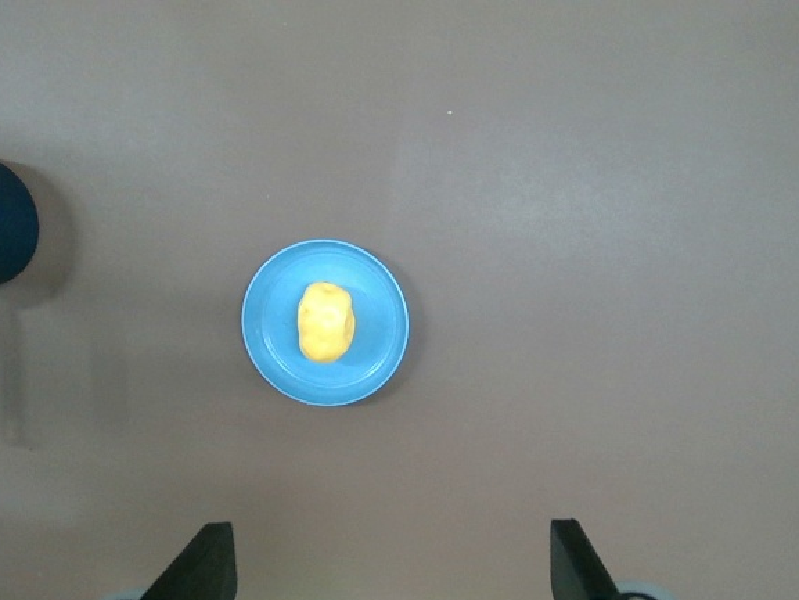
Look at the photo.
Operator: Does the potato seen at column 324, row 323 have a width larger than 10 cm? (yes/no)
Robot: no
